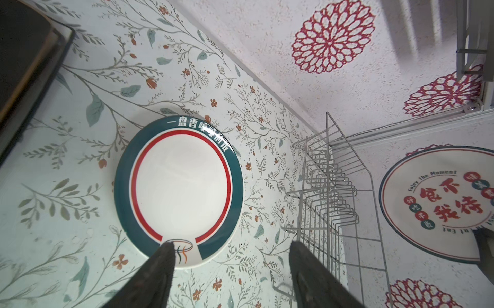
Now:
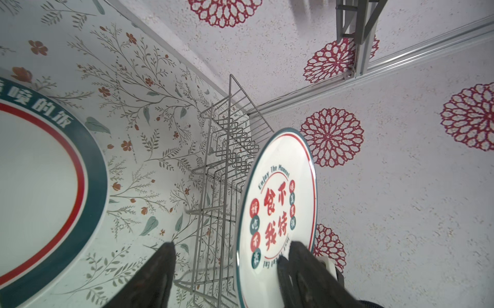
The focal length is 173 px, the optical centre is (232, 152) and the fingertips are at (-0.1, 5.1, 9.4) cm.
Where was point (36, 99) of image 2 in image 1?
[216, 134]
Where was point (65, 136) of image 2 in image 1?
[224, 157]
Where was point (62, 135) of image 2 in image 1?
[223, 156]
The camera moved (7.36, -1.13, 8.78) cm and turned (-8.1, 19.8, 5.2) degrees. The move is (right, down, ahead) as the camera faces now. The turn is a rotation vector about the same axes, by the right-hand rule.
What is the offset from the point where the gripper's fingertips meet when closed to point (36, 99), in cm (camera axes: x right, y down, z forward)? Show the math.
Match in image 1: (216, 134)
Lens distortion: small
Without the rotation = (216, 134) rotated by (8.1, -19.8, -5.2) degrees = (147, 110)
Disparity in x = 147 − 36 = 111 px
Pixels from centre = 147 − 232 = -85 px
Depth = (focal length × move right − pixels from centre × move ahead) ÷ disparity = (173 × 7.36 − (-85) × 8.78) ÷ 111 = (1273.28 − (-746.3)) ÷ 111 = 2019.58 ÷ 111 = 18.2 cm
Right of the camera ≈ -20.7 cm
Down from the camera ≈ -5.3 cm
From the fingertips = (right, down, depth) − fingertips = (-20.7, -5.3, 18.2) − (-0.1, 5.1, 9.4) = (-20.6, -10.4, 8.8) cm
Between the fingers? no
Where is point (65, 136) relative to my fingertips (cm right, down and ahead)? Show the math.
Match in image 1: (224, 157)
Lens distortion: small
Without the rotation = (224, 157) rotated by (8.1, -19.8, -5.2) degrees = (160, 135)
Disparity in x = 160 − 65 = 95 px
Pixels from centre = 160 − 232 = -72 px
Depth = (focal length × move right − pixels from centre × move ahead) ÷ disparity = (173 × 7.36 − (-72) × 8.78) ÷ 95 = (1273.28 − (-632.16)) ÷ 95 = 1905.44 ÷ 95 = 20.1 cm
Right of the camera = (x − centre x) × depth ÷ focal length = (65 − 232) × 20.1 ÷ 173 = -19.4 cm
Down from the camera = (y − centre y) × depth ÷ focal length = (136 − 152) × 20.1 ÷ 173 = -1.9 cm
From the fingertips = (right, down, depth) − fingertips = (-19.4, -1.9, 20.1) − (-0.1, 5.1, 9.4) = (-19.3, -7.0, 10.7) cm
Between the fingers? no
